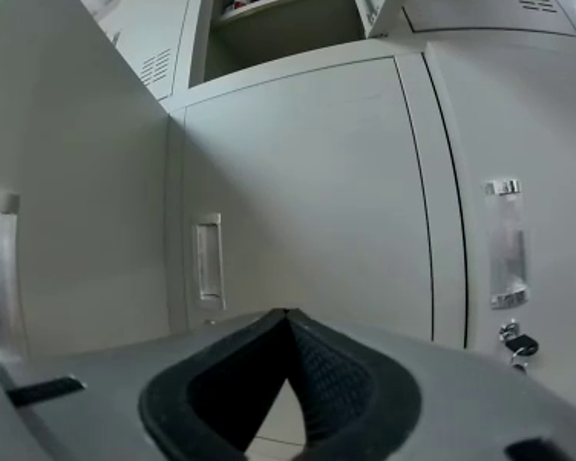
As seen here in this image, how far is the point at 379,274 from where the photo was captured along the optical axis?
0.198 m

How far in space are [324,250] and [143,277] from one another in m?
0.191

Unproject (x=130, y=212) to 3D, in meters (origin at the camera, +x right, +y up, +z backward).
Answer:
(-0.158, 0.015, -0.206)

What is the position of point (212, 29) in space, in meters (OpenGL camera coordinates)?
(-0.140, 0.362, -0.317)

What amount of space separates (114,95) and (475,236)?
1.118ft

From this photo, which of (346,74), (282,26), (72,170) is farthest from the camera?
(282,26)

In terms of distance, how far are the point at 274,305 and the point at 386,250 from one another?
117mm

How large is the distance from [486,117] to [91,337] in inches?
15.06

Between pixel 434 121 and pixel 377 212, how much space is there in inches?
4.02

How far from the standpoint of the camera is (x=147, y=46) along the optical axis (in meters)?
0.298

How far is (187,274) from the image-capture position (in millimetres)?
257

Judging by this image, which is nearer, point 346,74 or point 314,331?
point 314,331

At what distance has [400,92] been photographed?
18.7 centimetres

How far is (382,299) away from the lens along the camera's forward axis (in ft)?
0.647

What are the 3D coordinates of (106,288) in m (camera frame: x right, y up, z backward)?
(-0.153, -0.054, -0.167)

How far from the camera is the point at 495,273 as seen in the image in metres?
0.160

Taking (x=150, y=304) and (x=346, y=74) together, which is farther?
(x=150, y=304)

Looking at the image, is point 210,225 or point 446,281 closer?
point 446,281

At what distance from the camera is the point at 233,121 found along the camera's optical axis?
0.788 ft

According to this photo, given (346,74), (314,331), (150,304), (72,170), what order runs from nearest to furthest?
(314,331) → (72,170) → (346,74) → (150,304)

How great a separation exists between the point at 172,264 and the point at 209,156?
13.6cm

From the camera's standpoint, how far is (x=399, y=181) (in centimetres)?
19.1

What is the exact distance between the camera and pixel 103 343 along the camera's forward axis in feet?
0.509
